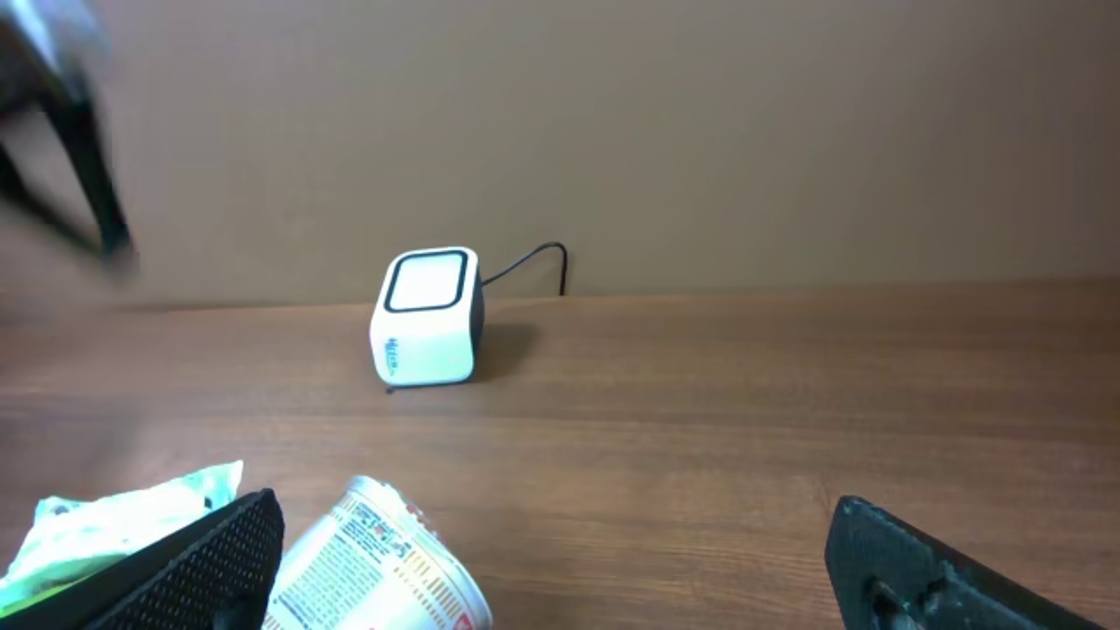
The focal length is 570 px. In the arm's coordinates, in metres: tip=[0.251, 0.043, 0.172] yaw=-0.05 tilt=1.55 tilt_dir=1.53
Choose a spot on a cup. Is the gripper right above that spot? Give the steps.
Cup: at (377, 569)
Where the gripper would land: below the image
Error right in the image ≈ -0.086 m
Error up in the image ≈ 0.090 m
Image right, in the arm's axes = (cos(yaw), sin(yaw)) = (cos(-0.05), sin(-0.05)) = (0.999, -0.050)
Image up, in the arm's axes = (-sin(yaw), cos(yaw)) = (0.050, 0.999)
Move = error right × image right + error up × image up = -0.086 × (0.999, -0.050) + 0.090 × (0.050, 0.999) = (-0.081, 0.094) m
Goal = tip + move = (0.251, 0.043) + (-0.081, 0.094) = (0.170, 0.137) m
Distance to move = √((-0.081)² + 0.094²) = 0.124 m
Lined up (within 0.02 m)? 0.124 ≥ 0.02, so no
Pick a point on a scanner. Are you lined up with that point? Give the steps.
Scanner: at (431, 315)
Where the gripper would land: below the image
Error right in the image ≈ -0.126 m
Error up in the image ≈ 0.367 m
Image right, in the arm's axes = (cos(yaw), sin(yaw)) = (cos(-0.05), sin(-0.05)) = (0.999, -0.050)
Image up, in the arm's axes = (-sin(yaw), cos(yaw)) = (0.050, 0.999)
Move = error right × image right + error up × image up = -0.126 × (0.999, -0.050) + 0.367 × (0.050, 0.999) = (-0.108, 0.373) m
Goal = tip + move = (0.251, 0.043) + (-0.108, 0.373) = (0.143, 0.416) m
Distance to move = √((-0.108)² + 0.373²) = 0.388 m
Lined up (within 0.02 m)? 0.388 ≥ 0.02, so no
